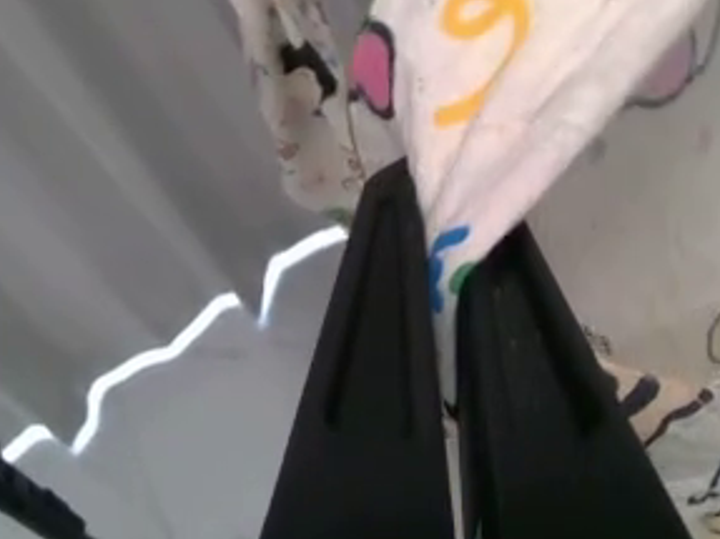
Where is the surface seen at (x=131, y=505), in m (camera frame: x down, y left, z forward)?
(0.399, 0.387, 1.404)

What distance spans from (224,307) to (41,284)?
0.353m

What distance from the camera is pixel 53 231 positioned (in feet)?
4.449

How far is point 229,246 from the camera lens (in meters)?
1.547

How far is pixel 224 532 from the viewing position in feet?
4.272

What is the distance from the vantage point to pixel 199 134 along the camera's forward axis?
1.391 metres

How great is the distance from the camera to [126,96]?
1.286 metres

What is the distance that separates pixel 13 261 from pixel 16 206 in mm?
104

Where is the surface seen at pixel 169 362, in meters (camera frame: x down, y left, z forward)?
(0.178, 0.367, 1.580)

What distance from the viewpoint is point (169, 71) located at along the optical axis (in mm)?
1300

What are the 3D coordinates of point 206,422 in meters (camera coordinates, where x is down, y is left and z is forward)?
(0.270, 0.271, 1.459)

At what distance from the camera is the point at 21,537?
1.433 metres

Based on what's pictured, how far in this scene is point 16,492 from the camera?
73.7cm

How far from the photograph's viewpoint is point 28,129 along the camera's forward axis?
1.240 meters
